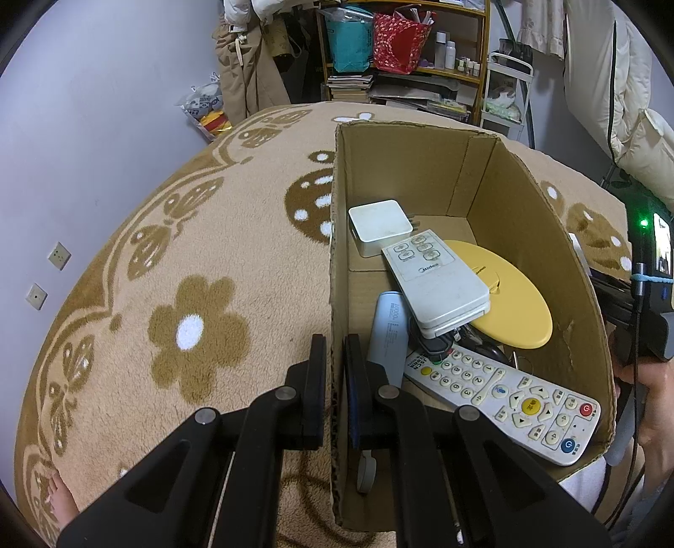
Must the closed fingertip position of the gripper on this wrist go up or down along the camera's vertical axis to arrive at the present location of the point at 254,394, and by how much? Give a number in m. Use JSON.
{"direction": "down", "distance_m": 0.053}

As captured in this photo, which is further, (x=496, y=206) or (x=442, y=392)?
(x=496, y=206)

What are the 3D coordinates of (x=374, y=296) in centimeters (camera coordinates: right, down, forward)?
(3.4, 1.7, 21.2)

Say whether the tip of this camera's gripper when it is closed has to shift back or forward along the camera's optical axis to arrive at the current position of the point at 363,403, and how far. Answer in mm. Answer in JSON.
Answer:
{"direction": "back", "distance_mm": 55}

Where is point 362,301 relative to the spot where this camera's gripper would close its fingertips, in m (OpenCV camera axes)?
(0.024, -0.014, 0.080)

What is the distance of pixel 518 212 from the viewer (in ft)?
0.525

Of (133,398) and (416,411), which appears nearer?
(416,411)

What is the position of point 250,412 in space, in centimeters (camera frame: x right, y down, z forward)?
(-2.5, 4.1, 6.8)

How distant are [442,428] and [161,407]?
0.217 m

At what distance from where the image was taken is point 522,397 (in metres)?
0.103

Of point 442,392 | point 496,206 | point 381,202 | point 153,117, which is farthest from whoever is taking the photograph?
point 153,117

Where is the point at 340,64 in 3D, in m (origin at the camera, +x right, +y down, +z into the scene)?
(0.028, -0.857, 0.801)

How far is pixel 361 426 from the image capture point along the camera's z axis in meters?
0.068

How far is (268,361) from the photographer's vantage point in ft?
0.613

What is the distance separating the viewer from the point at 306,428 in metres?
0.067

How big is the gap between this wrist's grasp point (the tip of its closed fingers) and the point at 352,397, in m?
0.052

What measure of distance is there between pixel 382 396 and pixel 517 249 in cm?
16.8

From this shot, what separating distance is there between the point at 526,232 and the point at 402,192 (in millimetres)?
121

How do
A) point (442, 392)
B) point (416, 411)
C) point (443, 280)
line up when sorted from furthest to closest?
point (443, 280)
point (442, 392)
point (416, 411)

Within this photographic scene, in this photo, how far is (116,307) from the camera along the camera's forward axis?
0.763 ft

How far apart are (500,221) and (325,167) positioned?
0.723 feet

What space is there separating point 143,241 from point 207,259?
0.475ft

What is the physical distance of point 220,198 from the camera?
1.021ft

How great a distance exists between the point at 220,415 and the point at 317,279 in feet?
0.535

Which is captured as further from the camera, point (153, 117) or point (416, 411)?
point (153, 117)

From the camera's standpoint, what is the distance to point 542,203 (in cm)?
12.9

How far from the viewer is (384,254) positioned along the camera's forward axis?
21.0 cm
